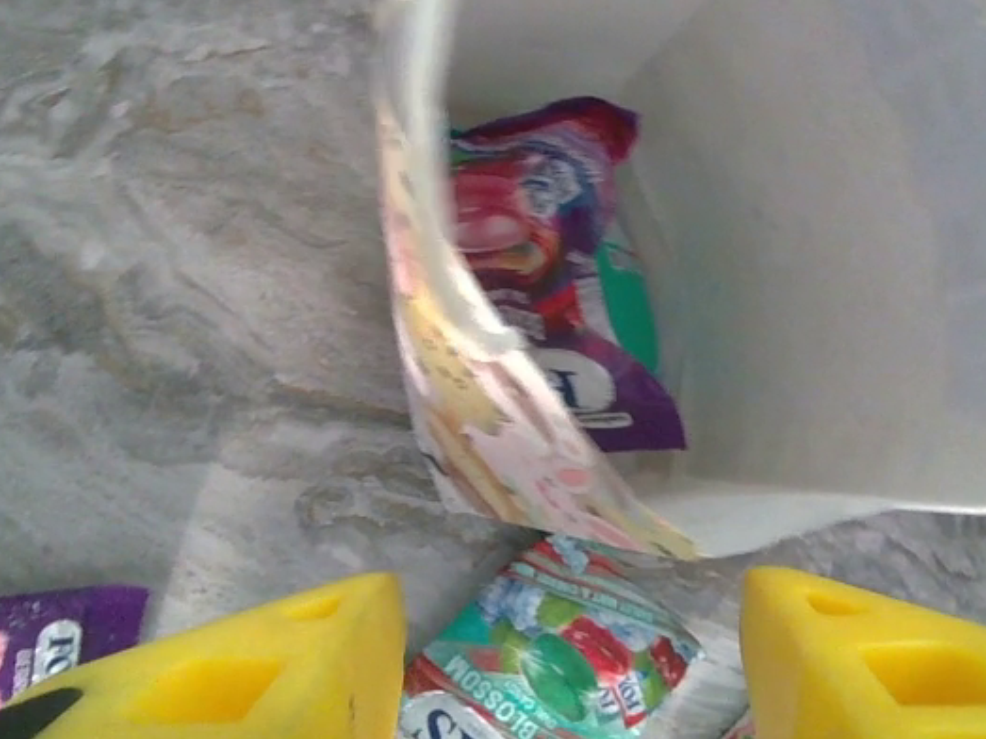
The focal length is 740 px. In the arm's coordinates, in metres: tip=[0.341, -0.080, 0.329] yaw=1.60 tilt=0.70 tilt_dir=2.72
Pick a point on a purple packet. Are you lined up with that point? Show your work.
Purple packet: pixel (6, 643)
Going straight down, the gripper lands at: (362, 494)
Error right in the picture: about -0.143 m
Error up in the picture: about -0.056 m
Picture right, in the arm's axes = (cos(yaw), sin(yaw)) = (cos(1.60), sin(1.60)) = (-0.029, 1.000)
Picture up, in the arm's axes = (-sin(yaw), cos(yaw)) = (-1.000, -0.029)
Move = error right * picture right + error up * picture up = -0.143 * (-0.029, 1.000) + (-0.056) * (-1.000, -0.029) = (0.060, -0.141) m
Target = tip + move = (0.341, -0.080) + (0.060, -0.141) = (0.401, -0.221) m
Distance to move = sqrt(0.060^2 + (-0.141)^2) = 0.153 m
Lined up (within 0.02 m)? 0.153 >= 0.02, so no
